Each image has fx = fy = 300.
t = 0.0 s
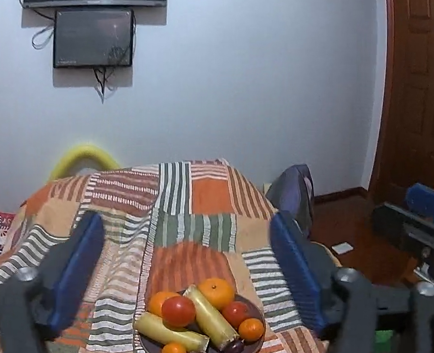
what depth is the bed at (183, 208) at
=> 0.78 m
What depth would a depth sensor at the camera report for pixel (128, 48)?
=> 1.26 m
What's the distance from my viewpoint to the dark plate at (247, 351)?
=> 0.38 m
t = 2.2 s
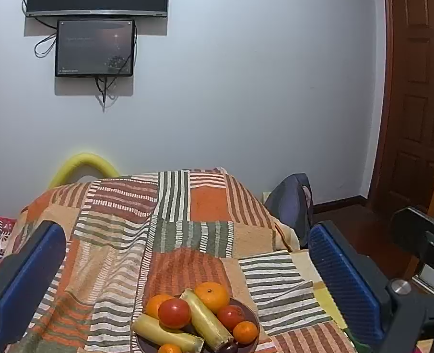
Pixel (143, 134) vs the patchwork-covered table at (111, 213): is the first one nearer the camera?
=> No
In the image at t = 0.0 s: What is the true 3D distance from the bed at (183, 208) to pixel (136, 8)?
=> 1.09 m
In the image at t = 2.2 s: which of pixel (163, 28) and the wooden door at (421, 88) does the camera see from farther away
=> The wooden door at (421, 88)
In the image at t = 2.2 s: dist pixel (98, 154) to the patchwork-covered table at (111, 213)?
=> 0.86 m
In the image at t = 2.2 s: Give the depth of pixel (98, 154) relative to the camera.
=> 1.48 m
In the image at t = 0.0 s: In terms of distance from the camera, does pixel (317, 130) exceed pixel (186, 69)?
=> Yes
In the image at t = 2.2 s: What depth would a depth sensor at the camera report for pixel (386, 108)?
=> 2.01 m
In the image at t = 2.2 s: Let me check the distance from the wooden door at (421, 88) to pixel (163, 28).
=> 1.79 m
